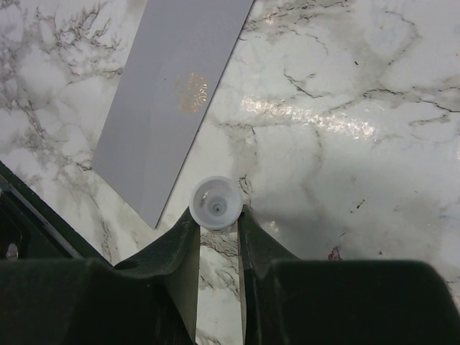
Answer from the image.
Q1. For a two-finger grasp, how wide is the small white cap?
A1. ~2.1 centimetres.

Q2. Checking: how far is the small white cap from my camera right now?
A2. ~11.2 centimetres.

